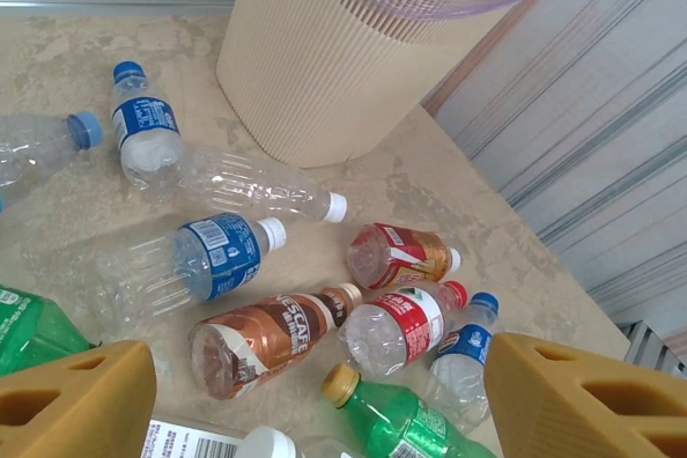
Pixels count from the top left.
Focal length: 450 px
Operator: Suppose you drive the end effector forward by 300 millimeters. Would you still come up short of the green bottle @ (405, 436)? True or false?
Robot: false
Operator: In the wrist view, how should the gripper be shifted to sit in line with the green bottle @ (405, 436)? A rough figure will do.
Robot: right by 67 millimeters, then down by 236 millimeters
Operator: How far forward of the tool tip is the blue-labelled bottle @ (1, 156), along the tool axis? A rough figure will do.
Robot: around 231 millimeters
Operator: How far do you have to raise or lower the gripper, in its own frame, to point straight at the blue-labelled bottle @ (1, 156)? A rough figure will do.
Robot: down by 48 millimeters
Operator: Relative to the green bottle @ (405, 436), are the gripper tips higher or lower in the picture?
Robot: higher
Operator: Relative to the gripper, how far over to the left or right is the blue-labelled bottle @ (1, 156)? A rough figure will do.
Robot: left by 228 millimeters
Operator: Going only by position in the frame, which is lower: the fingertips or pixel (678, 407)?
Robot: pixel (678, 407)
